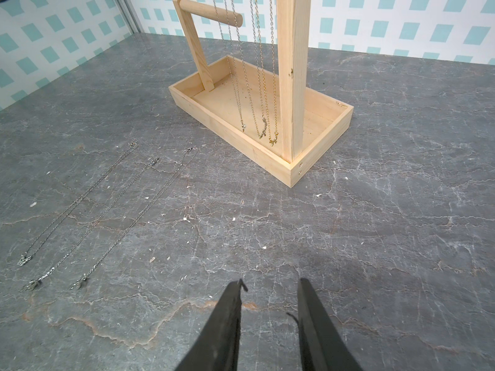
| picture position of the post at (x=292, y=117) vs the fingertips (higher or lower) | higher |
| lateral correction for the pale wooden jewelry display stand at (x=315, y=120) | right |
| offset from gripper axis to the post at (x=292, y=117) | 0.024 meters right, 0.043 meters up |
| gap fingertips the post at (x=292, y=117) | 0.174 meters |
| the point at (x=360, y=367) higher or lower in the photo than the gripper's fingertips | lower |
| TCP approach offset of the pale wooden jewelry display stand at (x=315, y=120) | 0.306 meters |
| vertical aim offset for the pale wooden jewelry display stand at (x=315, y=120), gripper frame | 0.012 meters up |
